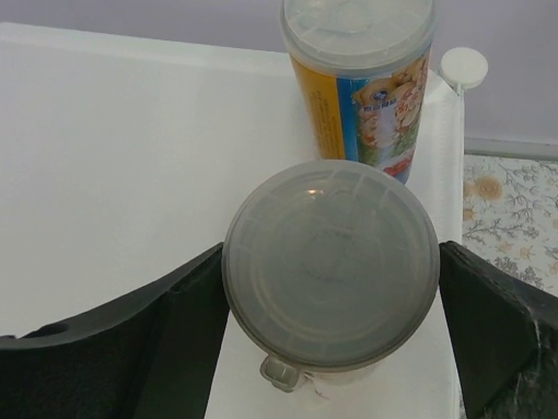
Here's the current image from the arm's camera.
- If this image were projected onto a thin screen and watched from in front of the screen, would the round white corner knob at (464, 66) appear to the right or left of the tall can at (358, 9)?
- right
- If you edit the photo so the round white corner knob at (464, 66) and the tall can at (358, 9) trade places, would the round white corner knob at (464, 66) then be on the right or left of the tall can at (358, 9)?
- left
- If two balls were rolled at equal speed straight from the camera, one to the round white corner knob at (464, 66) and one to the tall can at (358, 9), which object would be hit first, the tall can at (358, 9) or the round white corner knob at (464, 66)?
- the tall can
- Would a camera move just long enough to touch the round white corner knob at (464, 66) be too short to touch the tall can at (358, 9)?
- no
